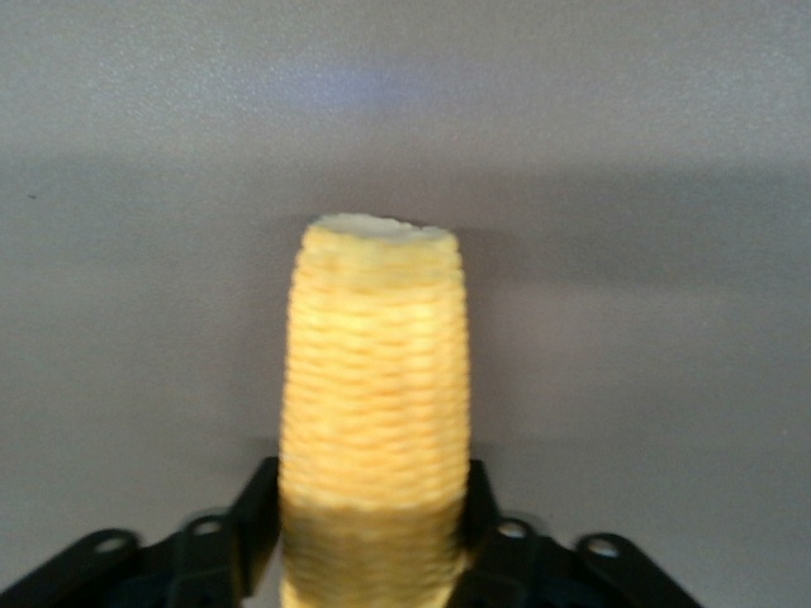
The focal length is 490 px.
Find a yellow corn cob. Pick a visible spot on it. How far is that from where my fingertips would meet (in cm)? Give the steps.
Where the fingertips would meet: at (376, 484), depth: about 16.4 cm
Yellow corn cob: at (375, 427), depth: about 11.8 cm
Forward = object depth - fingertip depth = 11.8 - 16.4 = -4.6 cm
Right of the fingertips: about 0.3 cm
Down from the fingertips: about -3.0 cm
Straight-line distance = sqrt(forward^2 + right^2 + down^2) = sqrt((-4.6)^2 + 0.3^2 + (-3.0)^2) = 5.5 cm
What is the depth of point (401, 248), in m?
0.118
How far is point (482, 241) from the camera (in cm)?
13.2
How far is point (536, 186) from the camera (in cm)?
12.6
